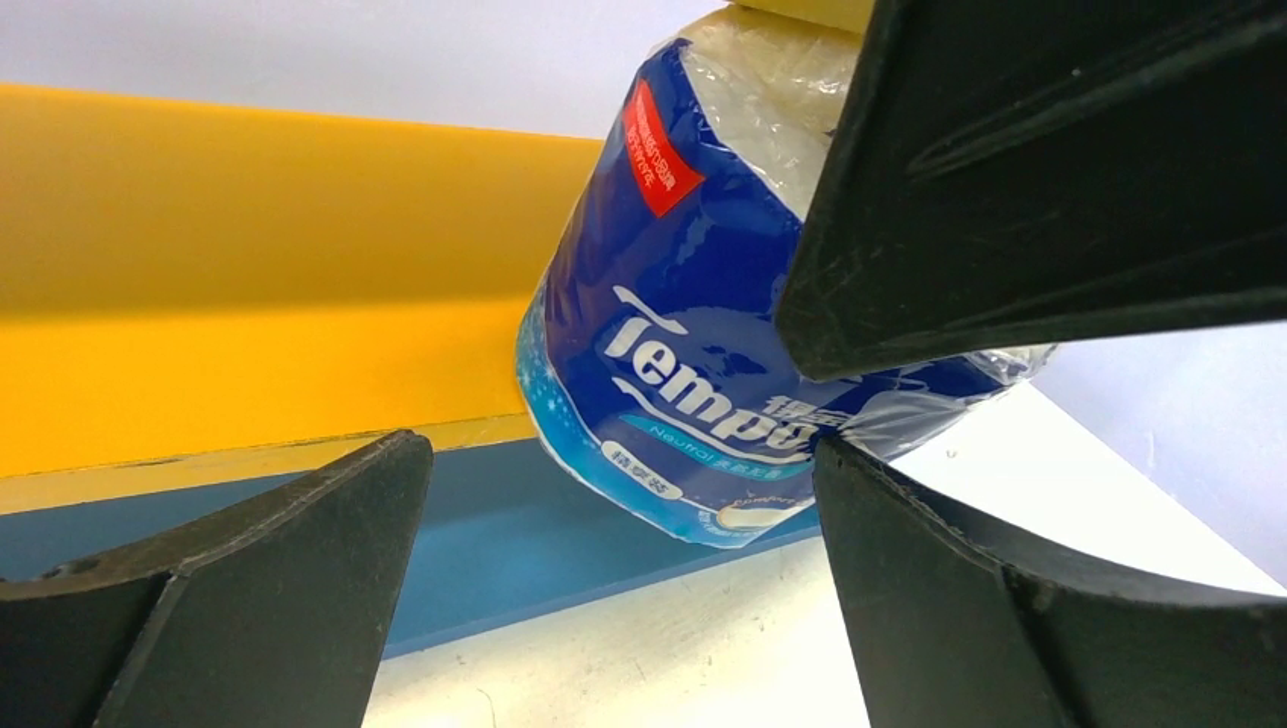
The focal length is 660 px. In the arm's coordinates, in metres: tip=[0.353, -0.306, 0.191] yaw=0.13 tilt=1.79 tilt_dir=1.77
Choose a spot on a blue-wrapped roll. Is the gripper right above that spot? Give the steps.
Blue-wrapped roll: at (670, 349)
Where the gripper would land: (617, 446)
Error right in the picture: about 0.001 m
Error up in the picture: about -0.005 m (measured parallel to the ground, though from here the point appears above the landing spot)
Picture right, in the arm's axes = (cos(yaw), sin(yaw)) = (cos(0.13), sin(0.13)) = (0.992, 0.130)
Picture up, in the arm's axes = (-sin(yaw), cos(yaw)) = (-0.130, 0.992)
Move = error right * picture right + error up * picture up = 0.001 * (0.992, 0.130) + (-0.005) * (-0.130, 0.992) = (0.002, -0.005) m
Target = tip + move = (0.353, -0.306) + (0.002, -0.005) = (0.355, -0.311) m
Length of the move = sqrt(0.002^2 + (-0.005)^2) = 0.005 m
Lined up (within 0.02 m)? 0.005 < 0.02, so yes
